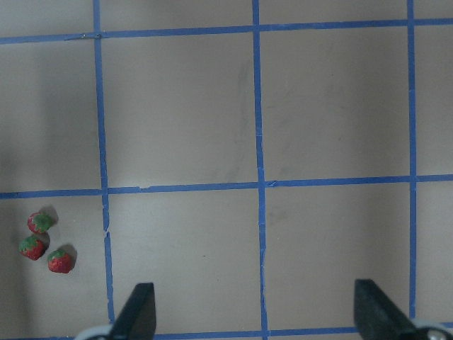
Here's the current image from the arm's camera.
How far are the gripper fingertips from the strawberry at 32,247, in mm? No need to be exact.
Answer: The Euclidean distance from the gripper fingertips to the strawberry at 32,247 is 447 millimeters.
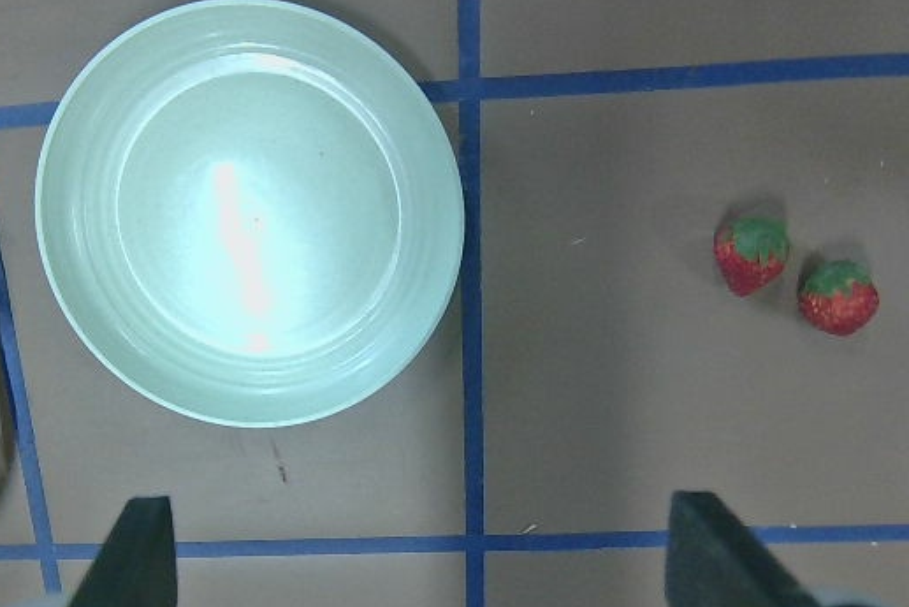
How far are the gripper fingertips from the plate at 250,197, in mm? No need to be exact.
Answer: The Euclidean distance from the gripper fingertips to the plate at 250,197 is 254 millimeters.
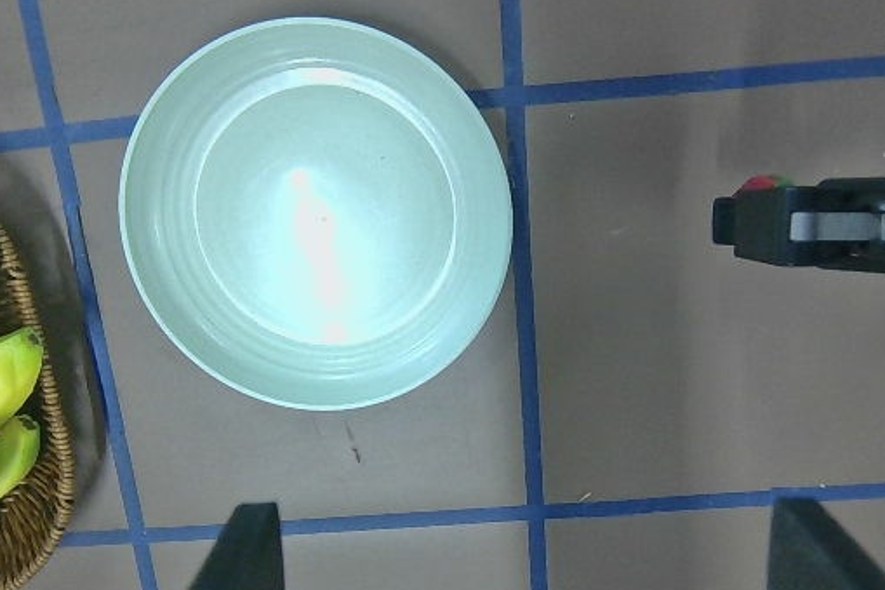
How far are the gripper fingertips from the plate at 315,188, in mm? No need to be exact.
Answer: The Euclidean distance from the gripper fingertips to the plate at 315,188 is 293 millimeters.
